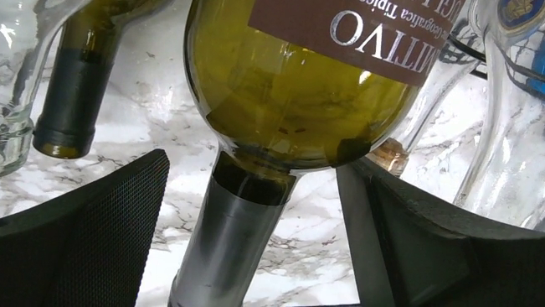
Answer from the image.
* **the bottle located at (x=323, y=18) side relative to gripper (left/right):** right
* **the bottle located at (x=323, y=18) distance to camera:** 8.9 cm
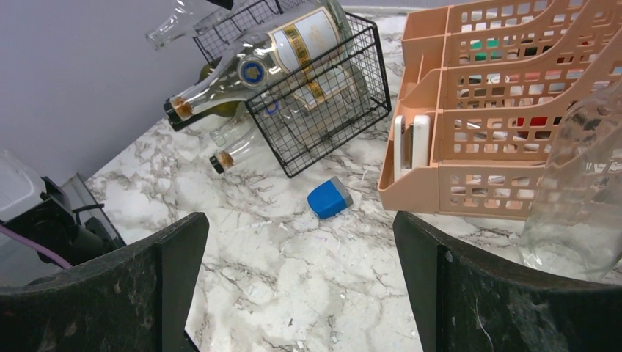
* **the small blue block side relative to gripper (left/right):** right
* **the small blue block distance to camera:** 41.6 cm
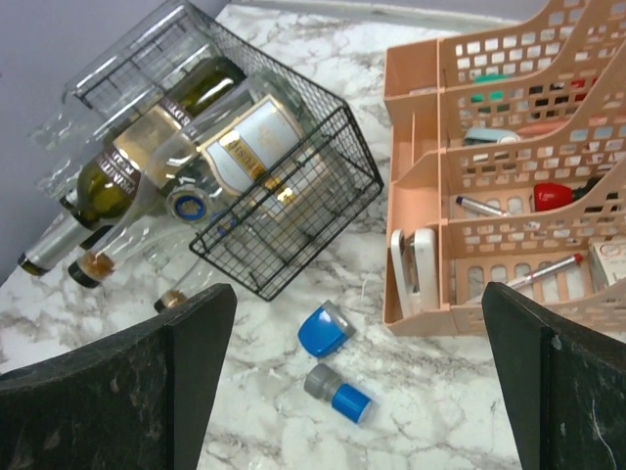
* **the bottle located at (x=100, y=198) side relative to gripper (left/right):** left
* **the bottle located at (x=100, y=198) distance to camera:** 41.4 cm
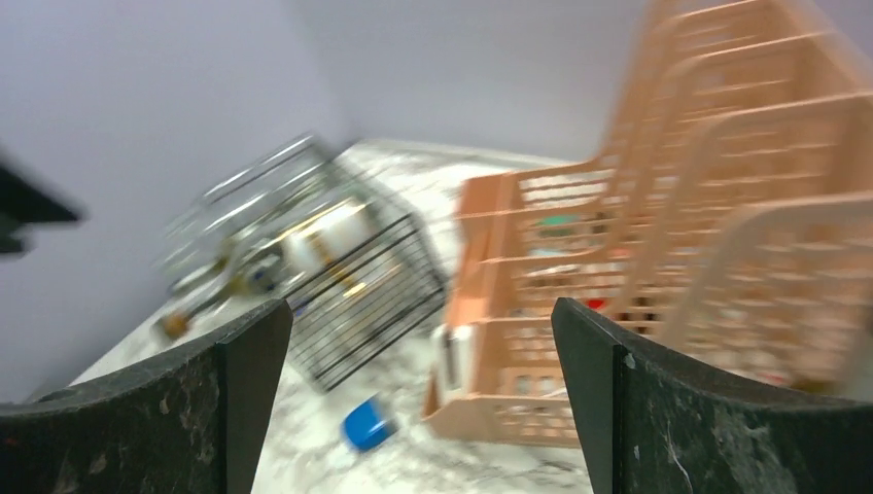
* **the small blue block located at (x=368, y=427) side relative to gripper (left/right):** left
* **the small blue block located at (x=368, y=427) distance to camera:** 45.9 cm
